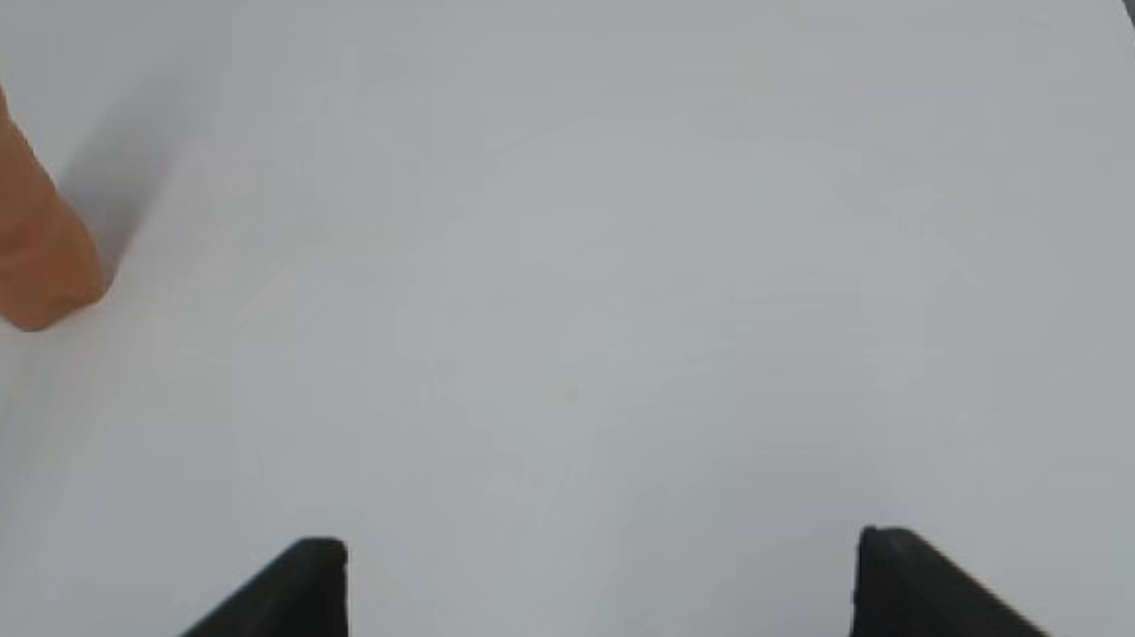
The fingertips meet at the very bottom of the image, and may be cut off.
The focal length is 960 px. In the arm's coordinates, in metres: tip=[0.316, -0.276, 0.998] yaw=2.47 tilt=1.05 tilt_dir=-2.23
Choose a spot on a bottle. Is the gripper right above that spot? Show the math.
Bottle: at (40, 256)
Going straight down, the gripper lands: below the picture
Gap right in the picture ≈ -0.228 m
Gap up in the picture ≈ 0.235 m
Picture right, in the arm's axes = (cos(yaw), sin(yaw)) = (cos(2.47), sin(2.47)) = (-0.783, 0.622)
Picture up, in the arm's axes = (-sin(yaw), cos(yaw)) = (-0.622, -0.783)
Move = gap right * picture right + gap up * picture up = -0.228 * (-0.783, 0.622) + 0.235 * (-0.622, -0.783) = (0.032, -0.326) m
New position = tip + move = (0.316, -0.276) + (0.032, -0.326) = (0.348, -0.602) m
Length of the move = sqrt(0.032^2 + (-0.326)^2) = 0.328 m
Lined up (within 0.02 m)? 0.328 >= 0.02, so no
